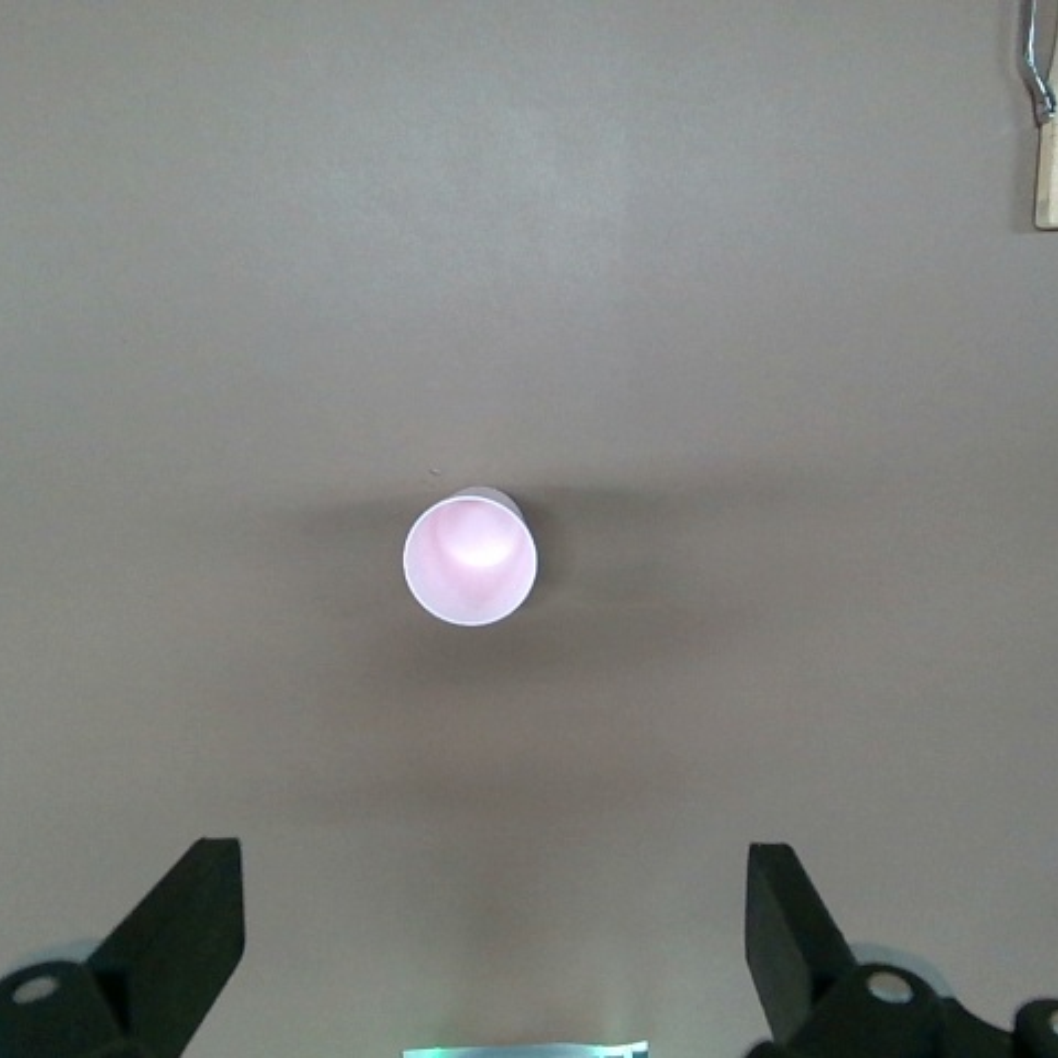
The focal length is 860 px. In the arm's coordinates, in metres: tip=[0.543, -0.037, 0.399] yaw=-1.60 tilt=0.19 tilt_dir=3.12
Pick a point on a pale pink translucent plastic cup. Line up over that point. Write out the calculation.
Pale pink translucent plastic cup: at (470, 552)
Where the gripper would land: (535, 461)
Offset right in the image ≈ -0.042 m
Offset up in the image ≈ -0.056 m
Image right, in the arm's axes = (cos(yaw), sin(yaw)) = (cos(-1.60), sin(-1.60)) = (-0.029, -1.000)
Image up, in the arm's axes = (-sin(yaw), cos(yaw)) = (1.000, -0.029)
Move = offset right × image right + offset up × image up = -0.042 × (-0.029, -1.000) + (-0.056) × (1.000, -0.029) = (-0.055, 0.044) m
Goal = tip + move = (0.543, -0.037) + (-0.055, 0.044) = (0.488, 0.007) m
Distance to move = √((-0.055)² + 0.044²) = 0.070 m
Lined up to begin with (within 0.02 m)? 0.070 ≥ 0.02, so no
